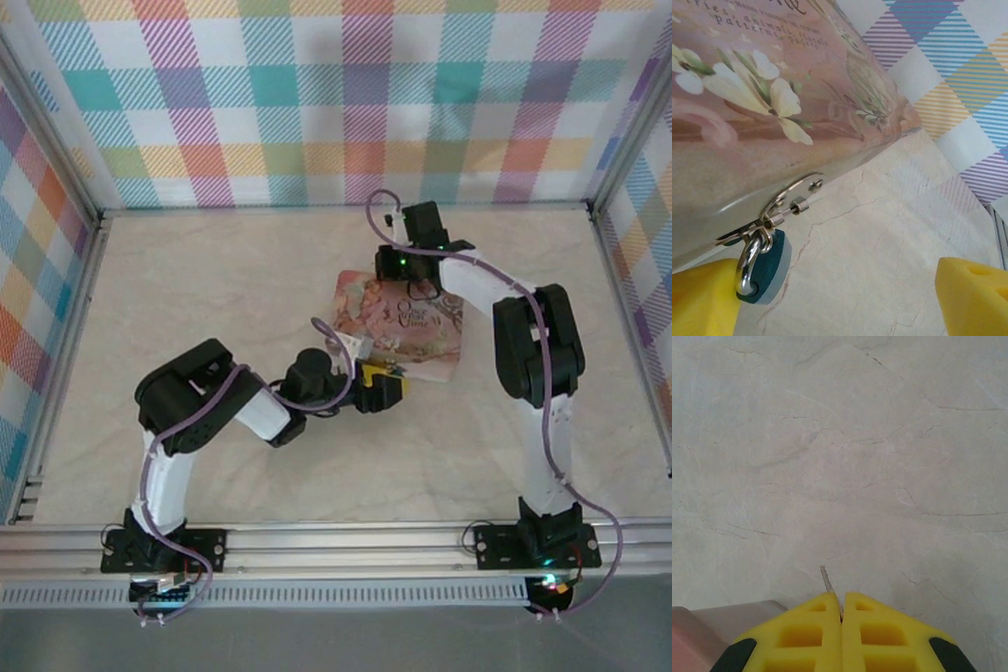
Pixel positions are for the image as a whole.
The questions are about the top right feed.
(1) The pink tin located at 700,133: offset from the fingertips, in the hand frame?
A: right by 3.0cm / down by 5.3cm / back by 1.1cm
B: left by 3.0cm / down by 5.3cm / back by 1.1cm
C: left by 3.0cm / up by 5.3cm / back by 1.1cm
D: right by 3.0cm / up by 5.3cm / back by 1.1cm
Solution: C
